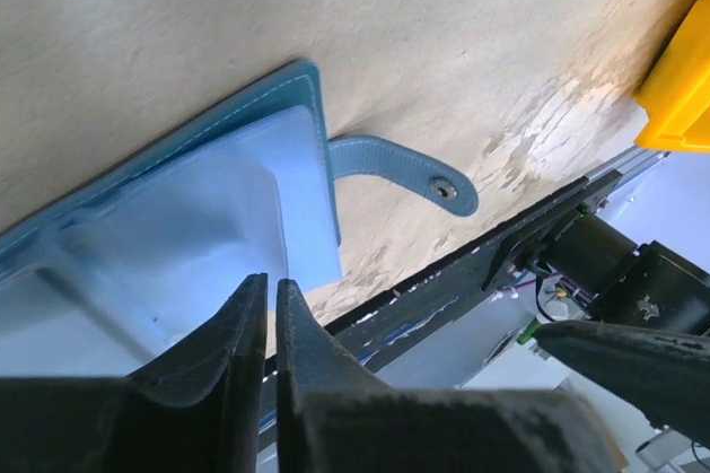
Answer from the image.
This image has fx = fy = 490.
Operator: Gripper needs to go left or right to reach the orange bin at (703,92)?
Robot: Right
